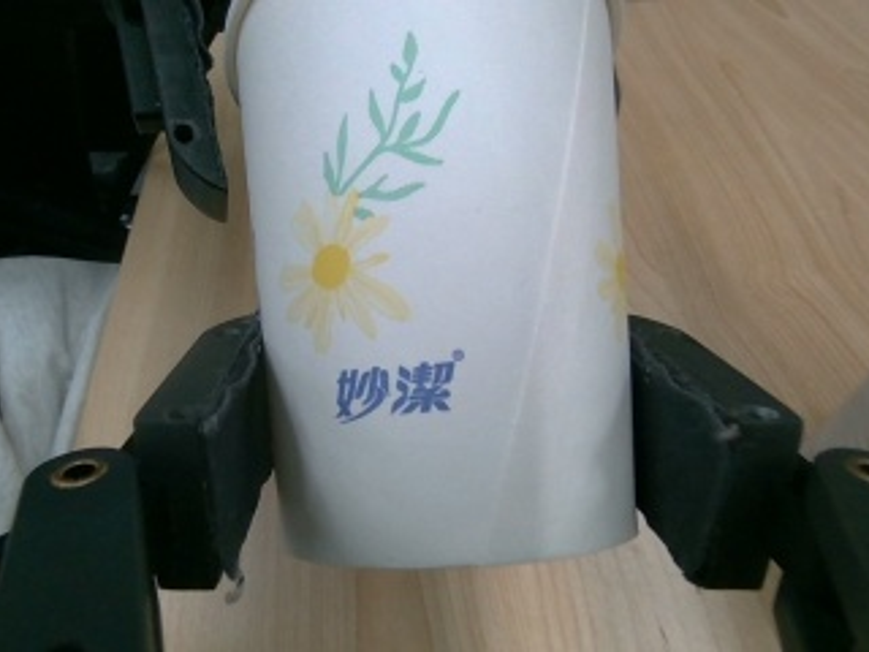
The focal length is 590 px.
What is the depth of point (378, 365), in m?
0.07
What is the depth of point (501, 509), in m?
0.07
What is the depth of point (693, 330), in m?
0.23
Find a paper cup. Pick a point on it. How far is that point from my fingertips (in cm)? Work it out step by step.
Where the fingertips would meet: pixel (435, 370), depth ≈ 11.2 cm
Paper cup: pixel (427, 107), depth ≈ 7.1 cm
Forward = object depth - fingertip depth = 7.1 - 11.2 = -4.1 cm
Right of the fingertips ≈ -0.4 cm
Down from the fingertips ≈ -3.5 cm
Straight-line distance = sqrt(forward^2 + right^2 + down^2) = sqrt((-4.1)^2 + (-0.4)^2 + (-3.5)^2) = 5.4 cm
